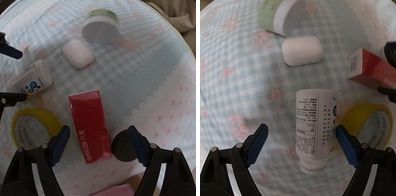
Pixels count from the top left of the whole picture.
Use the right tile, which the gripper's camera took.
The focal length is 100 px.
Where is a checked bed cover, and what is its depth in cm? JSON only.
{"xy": [221, 67], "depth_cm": 13.0}
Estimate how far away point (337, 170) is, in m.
0.145
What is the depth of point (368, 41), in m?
0.146
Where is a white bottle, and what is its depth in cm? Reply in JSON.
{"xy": [312, 128], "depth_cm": 9.8}
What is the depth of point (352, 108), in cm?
14.0
